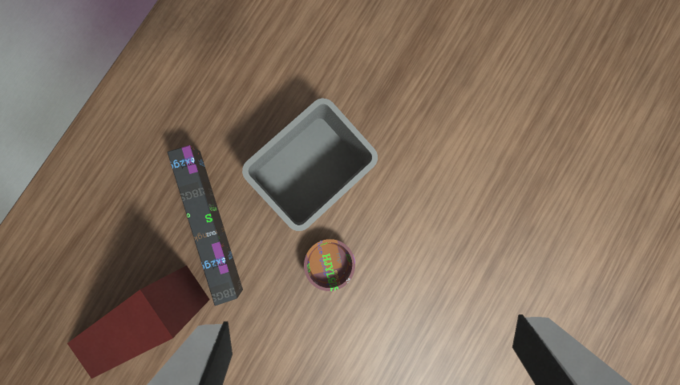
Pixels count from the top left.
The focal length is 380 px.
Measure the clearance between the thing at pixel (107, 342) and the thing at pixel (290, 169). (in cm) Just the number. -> 10.2
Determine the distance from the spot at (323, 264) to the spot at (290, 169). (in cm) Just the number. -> 10.2
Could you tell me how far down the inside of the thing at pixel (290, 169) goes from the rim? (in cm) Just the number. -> 5.5
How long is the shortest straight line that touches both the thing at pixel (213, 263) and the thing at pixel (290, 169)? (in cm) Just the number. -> 4.0
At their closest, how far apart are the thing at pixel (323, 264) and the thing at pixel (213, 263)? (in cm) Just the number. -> 6.4
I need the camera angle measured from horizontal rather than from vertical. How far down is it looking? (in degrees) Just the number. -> 83
